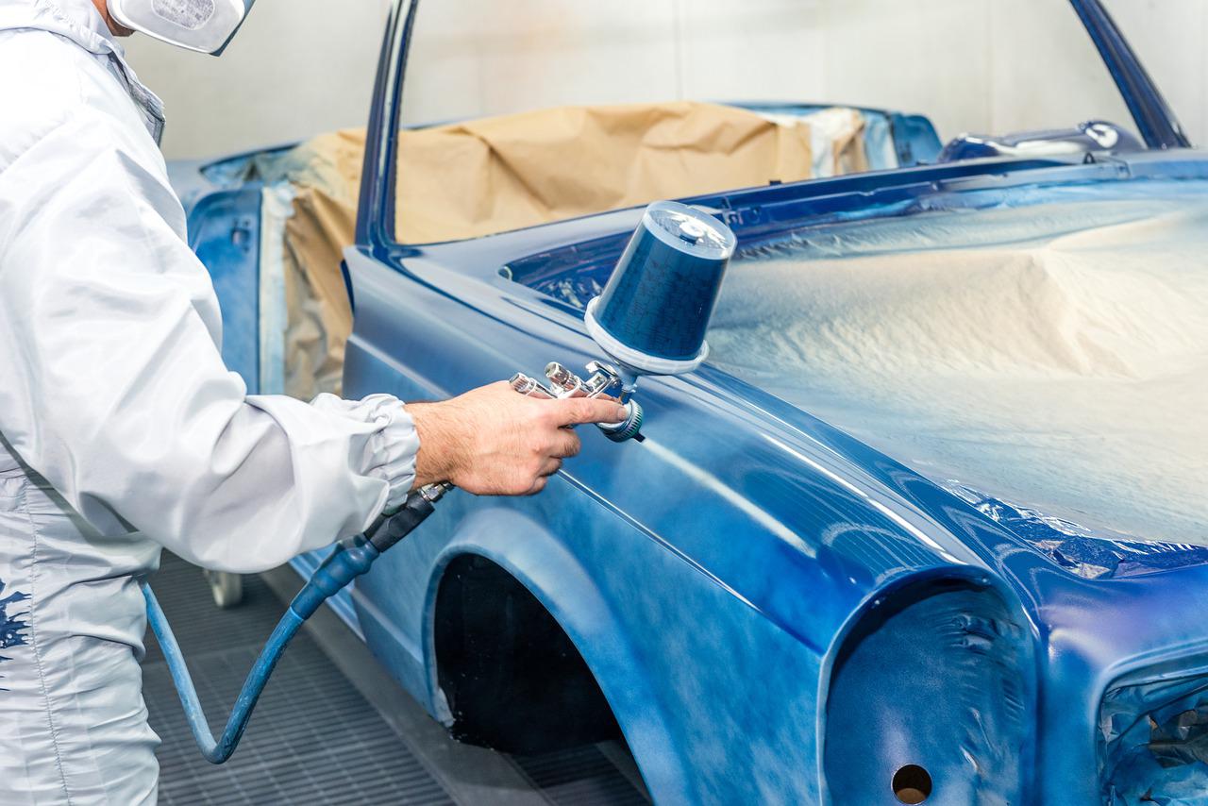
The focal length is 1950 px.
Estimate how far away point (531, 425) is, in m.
1.833
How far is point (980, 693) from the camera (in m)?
1.668
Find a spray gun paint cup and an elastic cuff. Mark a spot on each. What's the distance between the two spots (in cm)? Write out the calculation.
Spray gun paint cup: at (663, 292), depth ≈ 179.1 cm
Elastic cuff: at (385, 441), depth ≈ 181.5 cm
Gap across the image ≈ 29.3 cm
Depth gap = 181.5 − 179.1 = 2.4 cm
Distance = √(gap across the image² + depth gap²) = √(29.3² + 2.4²) = 29.4 cm
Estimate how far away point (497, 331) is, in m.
2.270
